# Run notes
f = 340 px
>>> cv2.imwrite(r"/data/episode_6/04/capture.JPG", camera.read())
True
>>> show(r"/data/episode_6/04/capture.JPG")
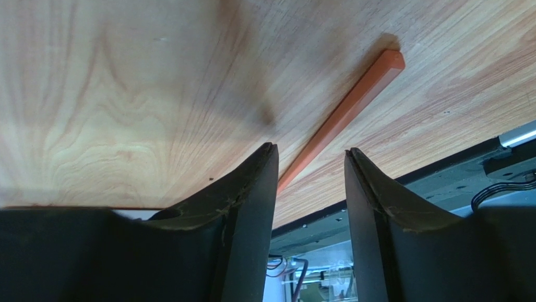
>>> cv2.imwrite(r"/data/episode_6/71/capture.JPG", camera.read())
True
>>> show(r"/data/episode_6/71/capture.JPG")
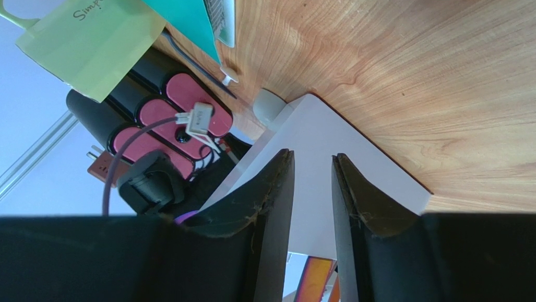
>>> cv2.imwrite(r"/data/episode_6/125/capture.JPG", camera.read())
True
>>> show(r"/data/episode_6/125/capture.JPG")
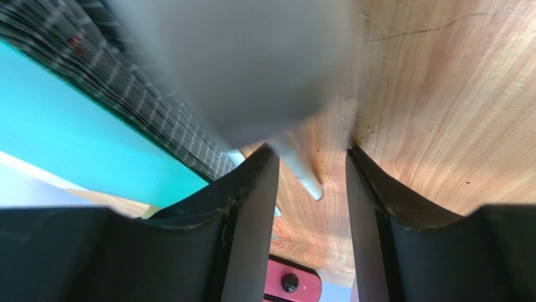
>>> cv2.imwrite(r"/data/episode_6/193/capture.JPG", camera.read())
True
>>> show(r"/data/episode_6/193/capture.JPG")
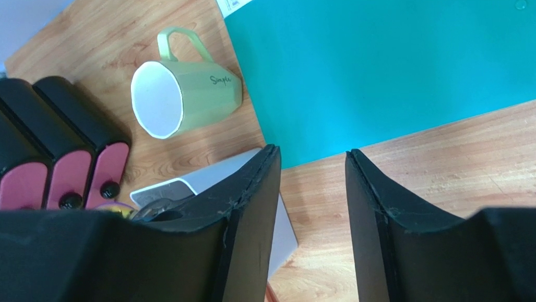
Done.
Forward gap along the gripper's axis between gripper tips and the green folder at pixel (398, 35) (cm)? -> about 17.5 cm
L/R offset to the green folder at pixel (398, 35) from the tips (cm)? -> 8.1 cm to the right
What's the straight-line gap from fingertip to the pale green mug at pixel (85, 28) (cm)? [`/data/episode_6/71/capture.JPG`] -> about 26.0 cm
